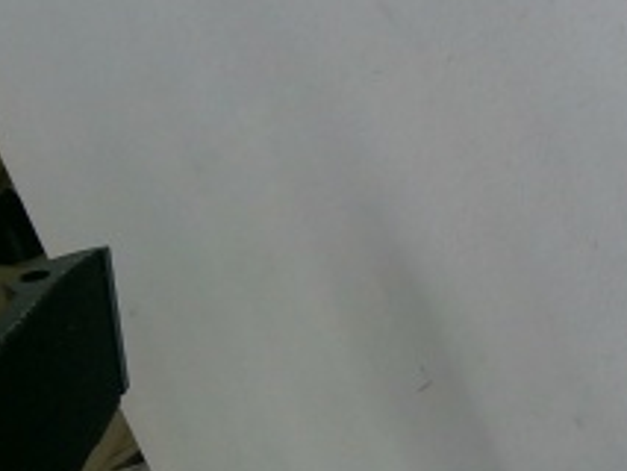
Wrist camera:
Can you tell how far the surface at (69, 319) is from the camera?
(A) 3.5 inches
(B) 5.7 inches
(A) 3.5 inches
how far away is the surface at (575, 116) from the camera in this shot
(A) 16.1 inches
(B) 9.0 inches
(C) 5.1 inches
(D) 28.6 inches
(B) 9.0 inches
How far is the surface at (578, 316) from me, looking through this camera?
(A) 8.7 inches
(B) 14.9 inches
(A) 8.7 inches
